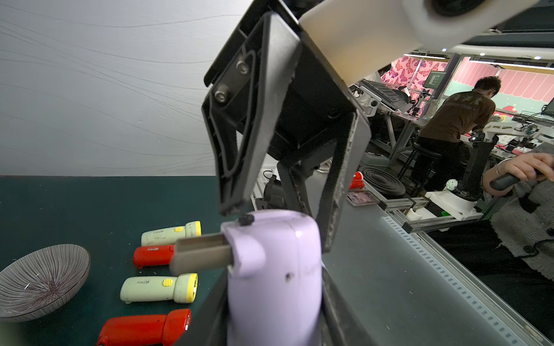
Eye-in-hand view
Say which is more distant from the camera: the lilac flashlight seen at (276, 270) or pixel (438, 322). pixel (438, 322)
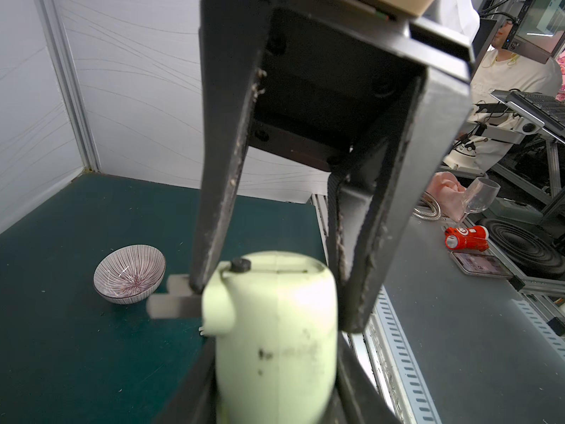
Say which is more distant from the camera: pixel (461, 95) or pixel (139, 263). pixel (139, 263)
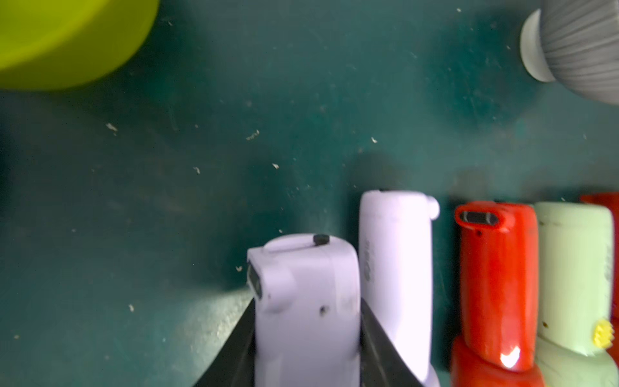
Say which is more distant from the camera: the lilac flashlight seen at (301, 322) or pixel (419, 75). pixel (419, 75)
